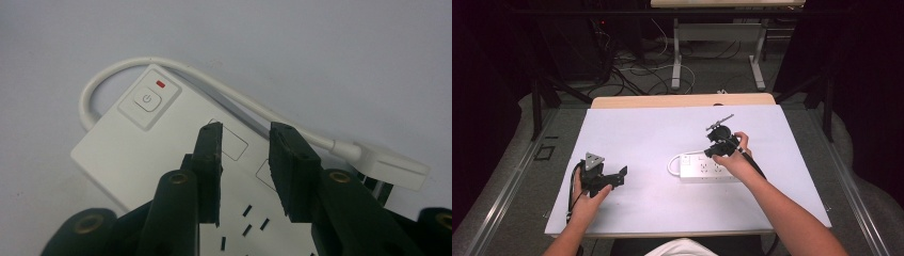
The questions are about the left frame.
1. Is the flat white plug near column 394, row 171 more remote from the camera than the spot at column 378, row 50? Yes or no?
no
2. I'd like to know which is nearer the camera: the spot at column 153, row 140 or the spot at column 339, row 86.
the spot at column 153, row 140
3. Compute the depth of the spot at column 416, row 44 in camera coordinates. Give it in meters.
about 0.187m
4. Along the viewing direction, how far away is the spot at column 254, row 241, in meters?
about 0.131m
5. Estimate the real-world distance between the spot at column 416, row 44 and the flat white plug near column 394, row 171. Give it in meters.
about 0.123m
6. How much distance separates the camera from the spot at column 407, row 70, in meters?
about 0.181m
